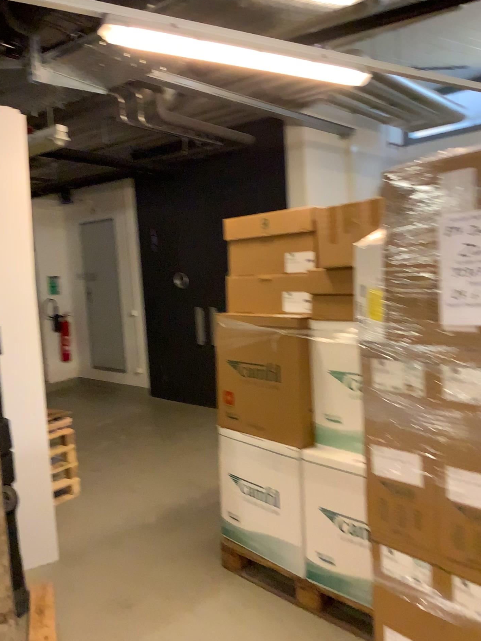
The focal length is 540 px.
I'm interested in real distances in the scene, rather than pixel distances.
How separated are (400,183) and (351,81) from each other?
5.91ft

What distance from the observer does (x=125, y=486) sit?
4.10 meters

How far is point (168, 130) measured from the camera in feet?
15.8

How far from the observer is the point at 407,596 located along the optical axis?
172 cm

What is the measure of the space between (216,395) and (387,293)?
1534mm

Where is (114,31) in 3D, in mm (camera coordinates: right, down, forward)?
(-552, -1272, 2365)

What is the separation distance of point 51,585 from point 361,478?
1.79m

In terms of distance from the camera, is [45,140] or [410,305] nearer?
[410,305]

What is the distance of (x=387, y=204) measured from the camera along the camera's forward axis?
62.6 inches

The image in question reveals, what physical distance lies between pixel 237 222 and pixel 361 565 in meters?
1.74

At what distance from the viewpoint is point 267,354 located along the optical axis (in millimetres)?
2645

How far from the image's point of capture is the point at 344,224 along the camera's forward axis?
2241 mm

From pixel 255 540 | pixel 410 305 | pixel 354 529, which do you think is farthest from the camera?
pixel 255 540

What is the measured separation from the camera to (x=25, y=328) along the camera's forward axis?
2.96 m

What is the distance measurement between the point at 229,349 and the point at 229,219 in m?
0.69

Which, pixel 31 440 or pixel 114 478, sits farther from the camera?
pixel 114 478

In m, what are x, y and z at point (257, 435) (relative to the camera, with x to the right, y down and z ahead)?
(0.09, 0.58, 2.74)

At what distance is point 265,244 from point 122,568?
6.31ft

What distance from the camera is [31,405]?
10.0 ft

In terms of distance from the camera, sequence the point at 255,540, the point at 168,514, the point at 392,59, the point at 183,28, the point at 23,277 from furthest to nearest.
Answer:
the point at 168,514 → the point at 392,59 → the point at 23,277 → the point at 255,540 → the point at 183,28

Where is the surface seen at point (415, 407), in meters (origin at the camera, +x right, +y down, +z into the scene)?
(0.52, 0.26, 1.60)

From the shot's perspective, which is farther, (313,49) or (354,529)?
(313,49)

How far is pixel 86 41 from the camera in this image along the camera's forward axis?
9.35 ft
